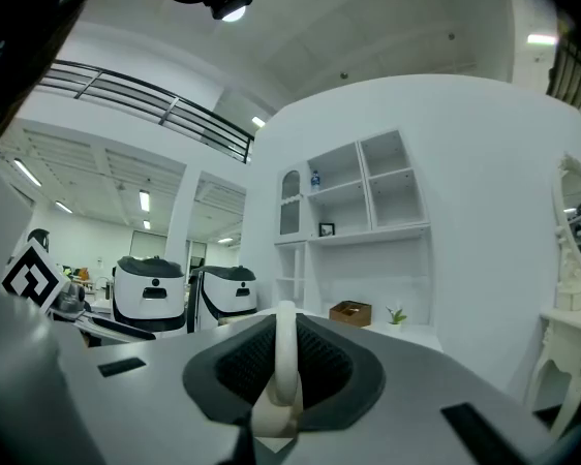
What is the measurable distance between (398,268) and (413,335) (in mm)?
416

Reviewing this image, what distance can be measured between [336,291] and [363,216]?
0.574m

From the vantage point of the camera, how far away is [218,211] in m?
3.570

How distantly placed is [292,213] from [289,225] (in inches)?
3.67

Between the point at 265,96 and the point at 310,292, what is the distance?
4195mm

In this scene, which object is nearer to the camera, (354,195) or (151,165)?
(354,195)

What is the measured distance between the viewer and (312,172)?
3.929 ft

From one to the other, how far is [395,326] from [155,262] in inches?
58.23

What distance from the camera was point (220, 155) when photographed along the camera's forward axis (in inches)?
82.60

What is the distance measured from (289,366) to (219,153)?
102.60 inches

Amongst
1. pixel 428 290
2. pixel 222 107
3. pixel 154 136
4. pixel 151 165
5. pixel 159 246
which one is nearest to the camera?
pixel 428 290

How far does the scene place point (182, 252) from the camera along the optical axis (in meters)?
1.638

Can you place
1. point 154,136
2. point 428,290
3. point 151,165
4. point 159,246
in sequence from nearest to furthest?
point 428,290
point 154,136
point 151,165
point 159,246

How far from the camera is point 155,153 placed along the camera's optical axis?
1465 mm

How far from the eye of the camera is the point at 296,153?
5.657ft

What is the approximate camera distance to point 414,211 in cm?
82.9

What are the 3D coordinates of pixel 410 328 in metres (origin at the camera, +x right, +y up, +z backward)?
(0.629, -0.489, -0.613)

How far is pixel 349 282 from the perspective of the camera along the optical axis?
1.025m

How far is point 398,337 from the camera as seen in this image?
1.750ft

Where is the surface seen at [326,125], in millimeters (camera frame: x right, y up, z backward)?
(386, 1152, -1484)

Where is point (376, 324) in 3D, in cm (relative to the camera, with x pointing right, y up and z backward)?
(48.6, -51.3, -73.1)

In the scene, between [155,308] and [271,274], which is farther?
[271,274]

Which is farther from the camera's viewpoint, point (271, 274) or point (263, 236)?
point (263, 236)
